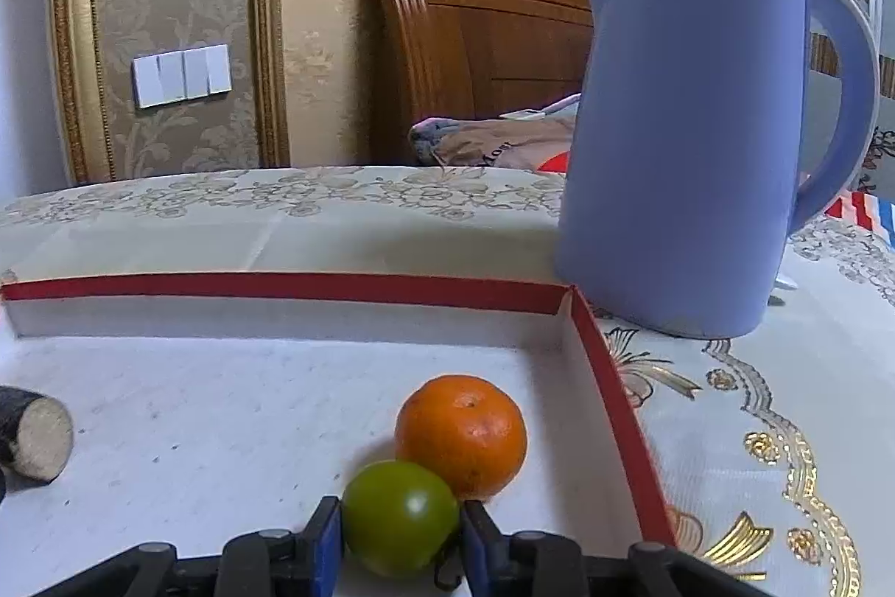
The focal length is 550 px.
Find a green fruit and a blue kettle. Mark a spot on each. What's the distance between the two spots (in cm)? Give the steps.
Green fruit: pixel (398, 509), depth ≈ 13.1 cm
Blue kettle: pixel (683, 190), depth ≈ 25.0 cm
Difference in the image plane ≈ 19.8 cm
Depth difference = 25.0 − 13.1 = 11.9 cm
Straight-line distance = √(difference in the image plane² + depth difference²) = √(19.8² + 11.9²) = 23.1 cm
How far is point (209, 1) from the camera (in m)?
0.756
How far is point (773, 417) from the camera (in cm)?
22.1
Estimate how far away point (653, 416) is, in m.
0.225
